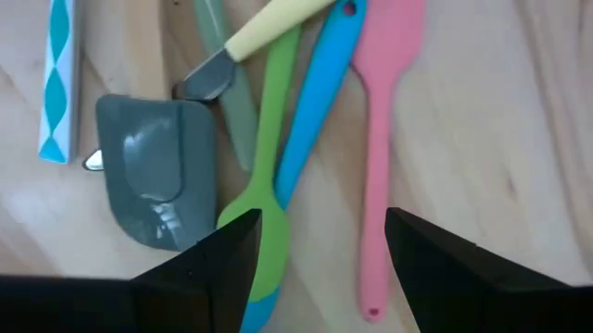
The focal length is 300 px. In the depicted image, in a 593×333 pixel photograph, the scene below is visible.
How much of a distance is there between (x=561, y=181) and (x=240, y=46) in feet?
0.61

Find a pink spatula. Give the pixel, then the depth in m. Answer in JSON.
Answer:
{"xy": [384, 111], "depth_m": 0.156}

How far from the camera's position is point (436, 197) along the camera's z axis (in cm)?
16.9

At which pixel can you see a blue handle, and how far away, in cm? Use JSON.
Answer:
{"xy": [320, 102], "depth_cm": 14.7}

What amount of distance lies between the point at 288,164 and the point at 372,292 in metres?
0.10

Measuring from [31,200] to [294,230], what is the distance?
0.515ft

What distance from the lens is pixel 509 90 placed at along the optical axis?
0.501 ft

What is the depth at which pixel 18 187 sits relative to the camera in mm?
174

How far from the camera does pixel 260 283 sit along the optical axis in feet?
0.55

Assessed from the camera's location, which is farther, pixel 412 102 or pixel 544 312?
pixel 412 102

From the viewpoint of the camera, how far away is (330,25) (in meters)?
0.14

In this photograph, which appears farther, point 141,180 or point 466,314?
point 141,180

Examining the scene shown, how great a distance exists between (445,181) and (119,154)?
0.18 metres

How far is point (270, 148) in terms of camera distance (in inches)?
6.01

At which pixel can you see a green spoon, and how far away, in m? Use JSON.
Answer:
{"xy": [269, 185], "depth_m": 0.156}

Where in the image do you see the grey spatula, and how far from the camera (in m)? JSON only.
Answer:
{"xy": [153, 180], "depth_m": 0.158}

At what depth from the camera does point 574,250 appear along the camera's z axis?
0.17 m

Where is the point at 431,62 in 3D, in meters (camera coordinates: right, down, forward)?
(0.068, -0.053, 0.151)

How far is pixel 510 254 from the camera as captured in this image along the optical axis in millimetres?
177

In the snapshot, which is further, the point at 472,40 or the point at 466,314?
the point at 472,40

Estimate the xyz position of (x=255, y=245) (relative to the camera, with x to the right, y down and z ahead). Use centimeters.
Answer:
(-1.3, 2.4, 9.3)
